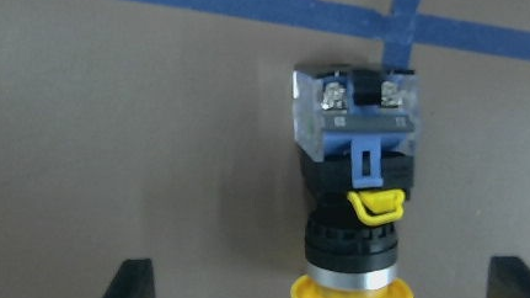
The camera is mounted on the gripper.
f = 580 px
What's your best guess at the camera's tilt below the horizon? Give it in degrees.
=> 76 deg
